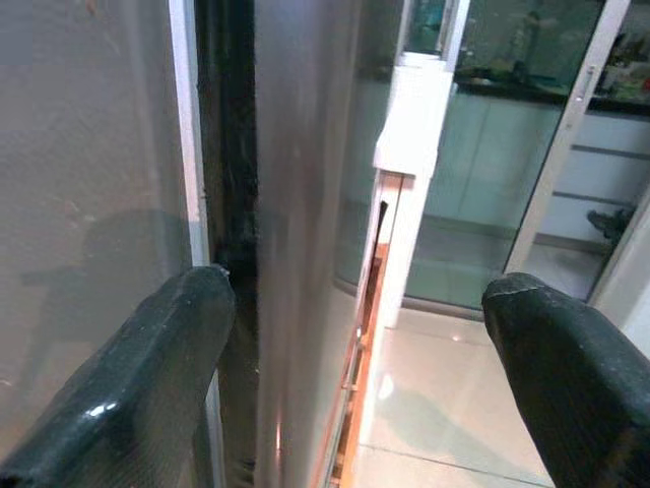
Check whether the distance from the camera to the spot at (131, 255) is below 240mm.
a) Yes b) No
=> a
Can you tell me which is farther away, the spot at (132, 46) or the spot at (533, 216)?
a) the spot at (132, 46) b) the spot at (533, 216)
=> b
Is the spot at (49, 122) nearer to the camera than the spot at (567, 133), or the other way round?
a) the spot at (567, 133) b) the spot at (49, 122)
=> b
